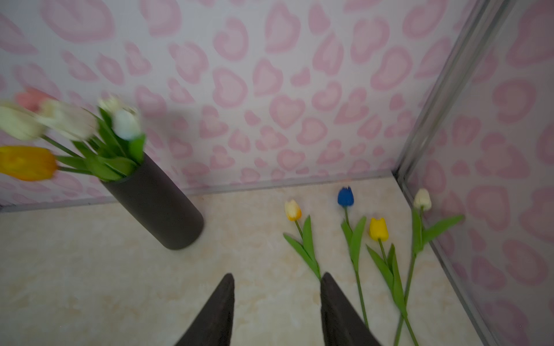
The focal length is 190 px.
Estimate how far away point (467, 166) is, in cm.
35.6
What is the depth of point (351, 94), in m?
0.379
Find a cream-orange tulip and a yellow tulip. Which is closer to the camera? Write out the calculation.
Cream-orange tulip: at (293, 210), depth ≈ 43.0 cm
Yellow tulip: at (378, 229), depth ≈ 38.7 cm
Comparison: 38.7 < 43.0
Closer: yellow tulip
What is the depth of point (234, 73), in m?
0.346
